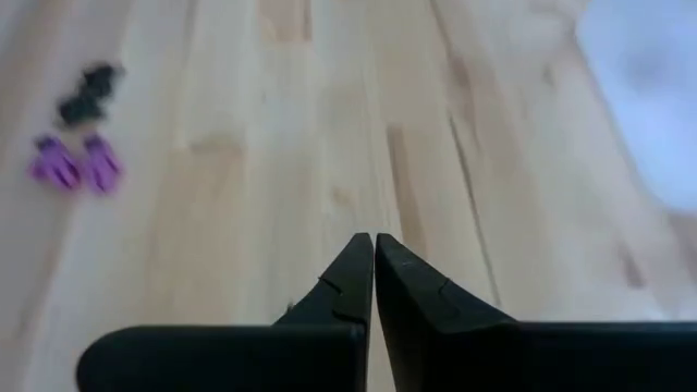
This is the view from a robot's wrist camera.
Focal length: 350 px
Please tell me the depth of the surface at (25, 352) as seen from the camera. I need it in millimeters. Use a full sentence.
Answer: The surface at (25, 352) lies at roughly 158 mm from the camera.
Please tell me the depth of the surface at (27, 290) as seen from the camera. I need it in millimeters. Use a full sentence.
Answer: The surface at (27, 290) lies at roughly 169 mm from the camera.
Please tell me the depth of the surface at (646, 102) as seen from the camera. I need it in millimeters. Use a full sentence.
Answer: The surface at (646, 102) lies at roughly 254 mm from the camera.
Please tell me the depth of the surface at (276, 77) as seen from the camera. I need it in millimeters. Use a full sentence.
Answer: The surface at (276, 77) lies at roughly 240 mm from the camera.
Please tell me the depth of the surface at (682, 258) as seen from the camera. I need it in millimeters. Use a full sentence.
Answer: The surface at (682, 258) lies at roughly 202 mm from the camera.
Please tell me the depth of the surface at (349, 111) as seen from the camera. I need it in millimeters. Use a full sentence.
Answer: The surface at (349, 111) lies at roughly 232 mm from the camera.
